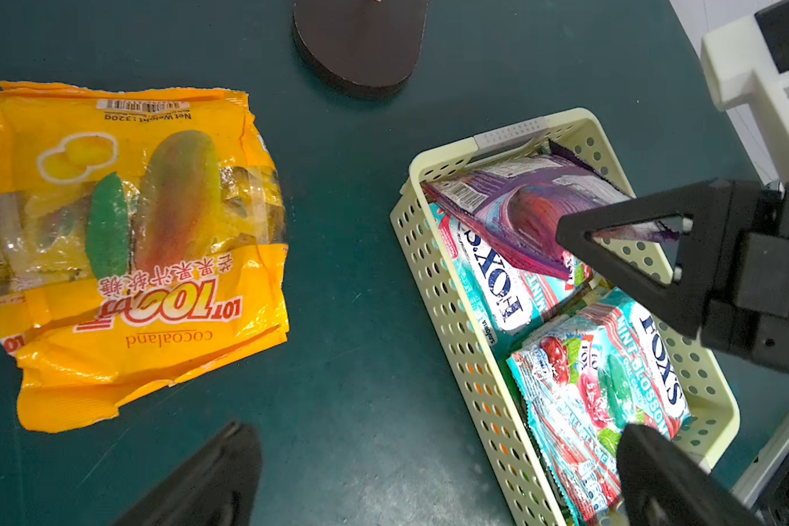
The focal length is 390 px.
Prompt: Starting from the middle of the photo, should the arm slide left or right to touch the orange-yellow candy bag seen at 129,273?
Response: left

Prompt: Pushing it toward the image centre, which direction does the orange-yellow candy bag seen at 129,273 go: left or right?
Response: right

